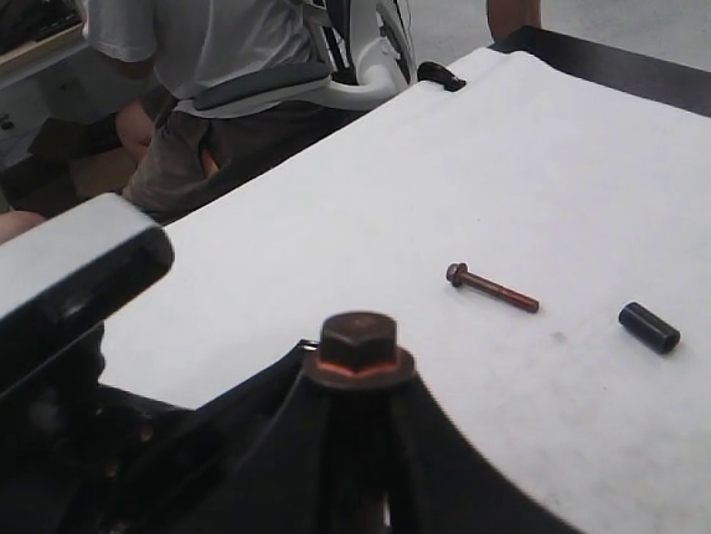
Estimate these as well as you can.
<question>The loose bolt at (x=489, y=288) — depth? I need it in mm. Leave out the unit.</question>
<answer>459</answer>
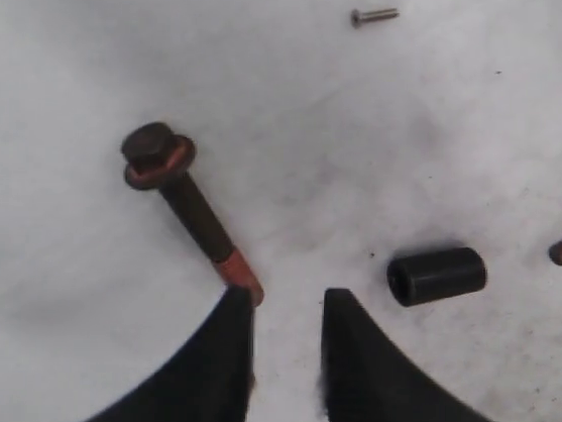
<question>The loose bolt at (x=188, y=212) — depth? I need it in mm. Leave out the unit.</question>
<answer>144</answer>
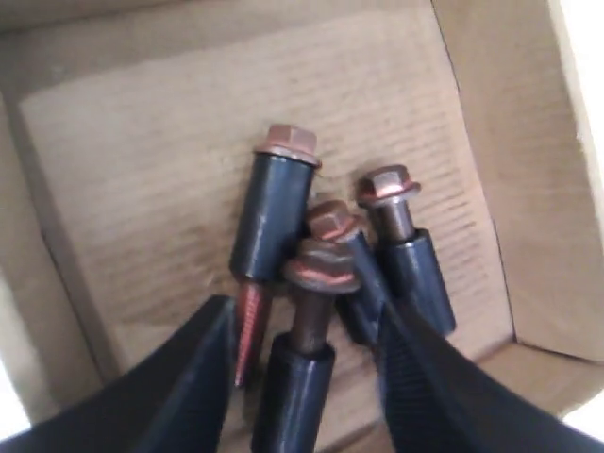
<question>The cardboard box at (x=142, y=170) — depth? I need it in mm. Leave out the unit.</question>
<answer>124</answer>
